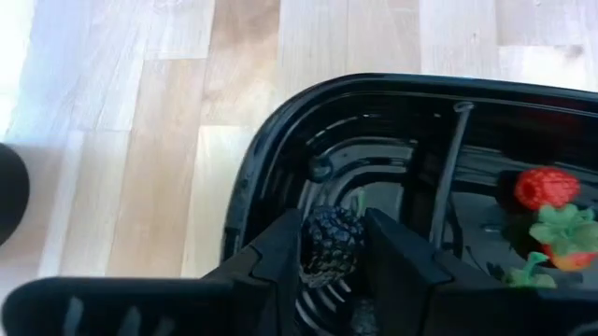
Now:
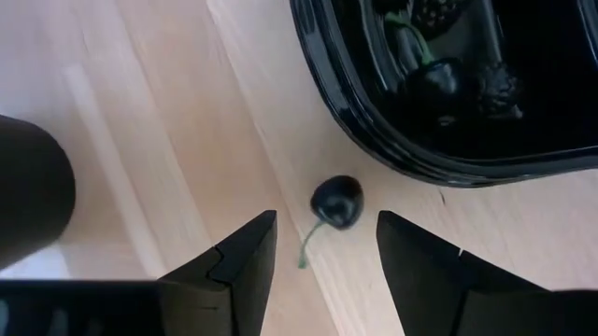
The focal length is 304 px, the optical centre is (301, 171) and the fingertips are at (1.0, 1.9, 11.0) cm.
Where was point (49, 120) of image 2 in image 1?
[34, 158]
